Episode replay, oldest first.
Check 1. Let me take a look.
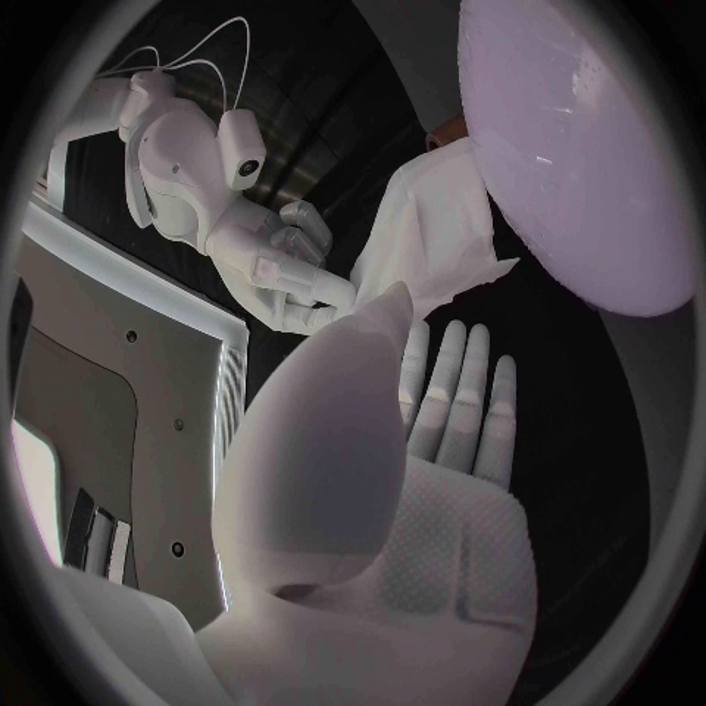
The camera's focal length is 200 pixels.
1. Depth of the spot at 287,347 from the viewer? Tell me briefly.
I'd estimate 1.064m.
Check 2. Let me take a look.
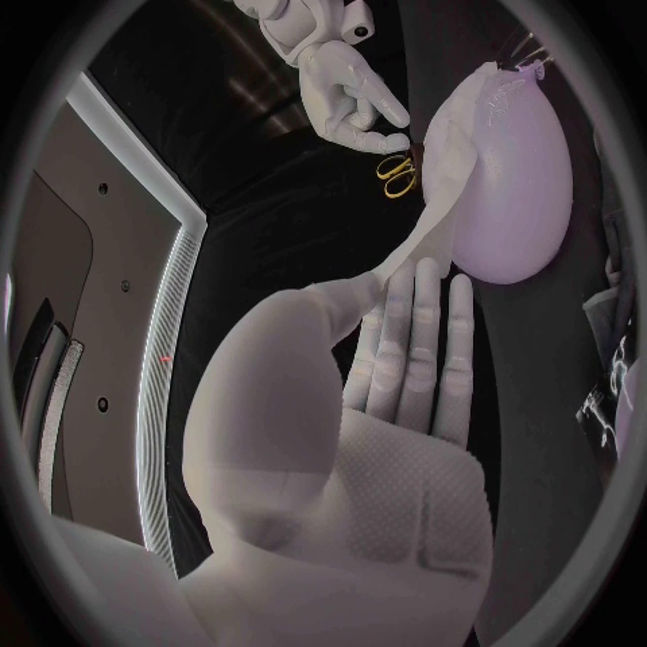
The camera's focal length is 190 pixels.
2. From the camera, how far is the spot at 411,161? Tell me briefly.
Approximately 0.326m.
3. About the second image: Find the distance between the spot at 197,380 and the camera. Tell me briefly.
It's roughly 0.976m from the lens.
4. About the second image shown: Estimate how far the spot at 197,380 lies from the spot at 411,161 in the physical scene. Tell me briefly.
About 1.333m, straight-line.
